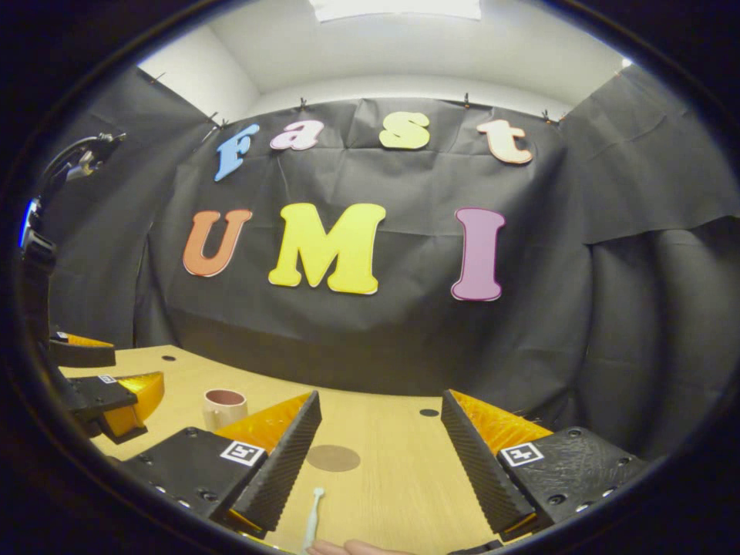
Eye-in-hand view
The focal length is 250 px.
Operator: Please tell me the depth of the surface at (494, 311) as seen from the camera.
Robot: 657 mm
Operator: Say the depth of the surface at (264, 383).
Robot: 667 mm
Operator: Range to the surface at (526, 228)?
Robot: 636 mm
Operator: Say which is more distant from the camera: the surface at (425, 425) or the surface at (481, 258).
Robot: the surface at (481, 258)
